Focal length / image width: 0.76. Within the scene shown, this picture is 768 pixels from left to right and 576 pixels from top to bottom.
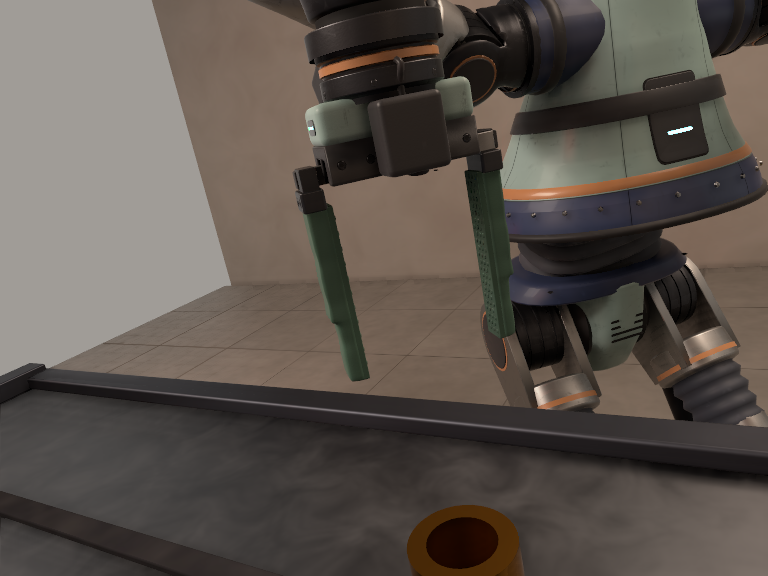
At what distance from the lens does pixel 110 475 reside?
0.620 metres

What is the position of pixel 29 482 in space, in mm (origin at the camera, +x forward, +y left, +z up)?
(641, 388, -213)

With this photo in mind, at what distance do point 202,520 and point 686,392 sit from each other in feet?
2.554

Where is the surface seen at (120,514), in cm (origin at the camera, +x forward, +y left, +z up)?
(54.6, 24.6, -21.1)

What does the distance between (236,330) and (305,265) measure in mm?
938

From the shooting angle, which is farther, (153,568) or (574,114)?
(574,114)

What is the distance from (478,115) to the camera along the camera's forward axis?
3430 mm

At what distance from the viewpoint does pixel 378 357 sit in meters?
2.827

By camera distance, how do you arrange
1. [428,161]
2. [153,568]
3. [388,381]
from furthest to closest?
[388,381] → [153,568] → [428,161]

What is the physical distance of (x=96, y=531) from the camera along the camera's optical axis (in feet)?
1.683

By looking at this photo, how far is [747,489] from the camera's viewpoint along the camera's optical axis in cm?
41.9

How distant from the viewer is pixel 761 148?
9.244 ft

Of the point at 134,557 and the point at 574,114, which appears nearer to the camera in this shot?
the point at 134,557

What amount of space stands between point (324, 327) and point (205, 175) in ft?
6.506

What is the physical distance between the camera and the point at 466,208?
3.663m

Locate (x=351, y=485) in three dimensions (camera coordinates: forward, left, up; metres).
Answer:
(0.518, 0.029, -0.175)

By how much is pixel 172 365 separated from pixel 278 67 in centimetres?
211.1

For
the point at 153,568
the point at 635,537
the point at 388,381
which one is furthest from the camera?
the point at 388,381

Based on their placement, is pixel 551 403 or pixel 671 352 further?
pixel 671 352

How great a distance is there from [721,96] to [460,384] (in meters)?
1.776

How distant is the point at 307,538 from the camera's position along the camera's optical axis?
0.461 metres

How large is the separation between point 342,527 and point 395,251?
358.7cm

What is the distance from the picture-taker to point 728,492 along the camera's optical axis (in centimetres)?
42.0
